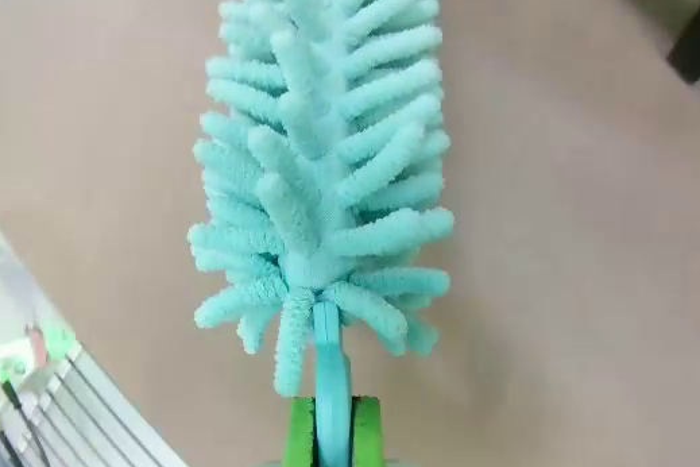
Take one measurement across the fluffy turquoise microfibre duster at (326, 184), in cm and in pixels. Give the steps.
Physical size: about 6.3 cm
Endpoints: (204, 184), (443, 184)
Apparent size = 443 - 204 = 239 px
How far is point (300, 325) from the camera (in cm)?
11.4
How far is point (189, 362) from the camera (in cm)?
30.6
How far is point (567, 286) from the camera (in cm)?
24.0
